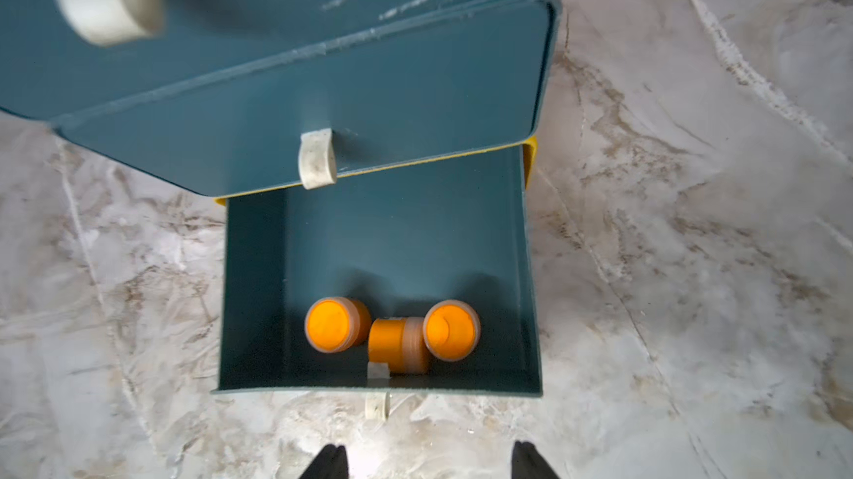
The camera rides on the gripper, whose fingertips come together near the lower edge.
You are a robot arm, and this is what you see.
how much further does the gripper need to advance to be level with the bottom drawer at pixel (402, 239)
[cm] Leave out the unit.
16.7

Where's the bottom drawer relative to the claw, left or right?
left

